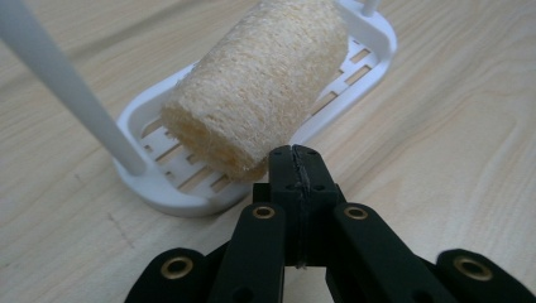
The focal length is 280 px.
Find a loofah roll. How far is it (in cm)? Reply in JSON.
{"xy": [235, 110], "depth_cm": 9.5}
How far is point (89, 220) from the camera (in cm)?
11.5
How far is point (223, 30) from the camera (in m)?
0.17
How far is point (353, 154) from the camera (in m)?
0.14
